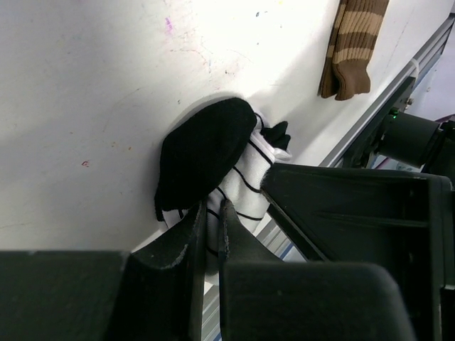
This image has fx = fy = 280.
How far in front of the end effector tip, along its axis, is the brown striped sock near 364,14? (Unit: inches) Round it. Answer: Approximately 5 inches
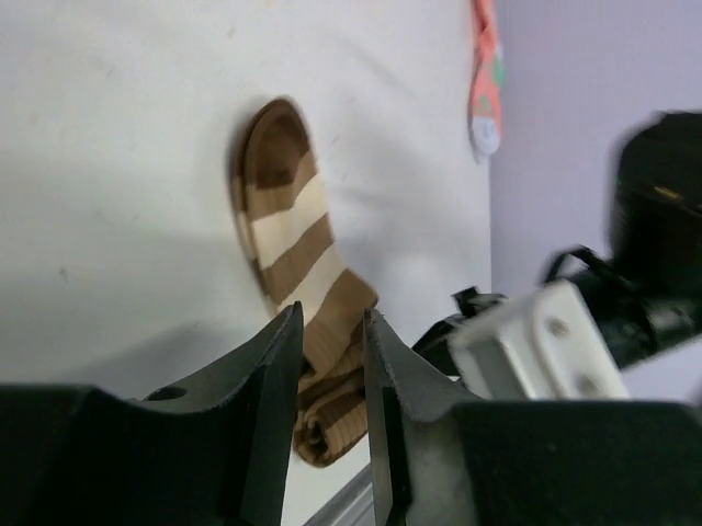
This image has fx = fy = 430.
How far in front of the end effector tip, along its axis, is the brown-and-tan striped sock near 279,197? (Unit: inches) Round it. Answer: Approximately 4 inches
